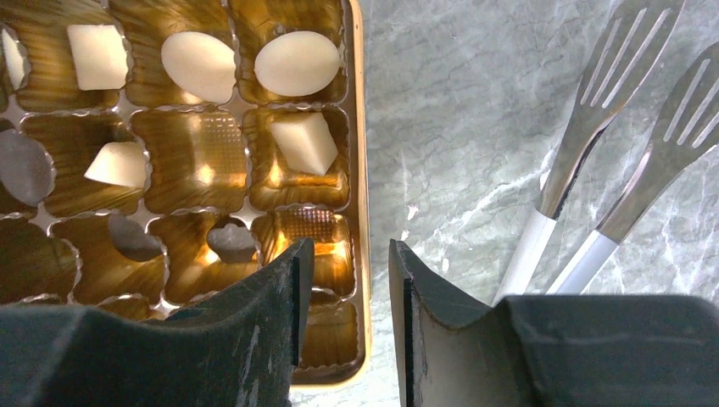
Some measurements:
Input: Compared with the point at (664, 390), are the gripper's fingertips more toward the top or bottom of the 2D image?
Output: Top.
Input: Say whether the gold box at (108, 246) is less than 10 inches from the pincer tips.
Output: Yep.
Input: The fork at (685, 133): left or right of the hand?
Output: Right.
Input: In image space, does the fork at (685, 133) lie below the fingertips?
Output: Nope.
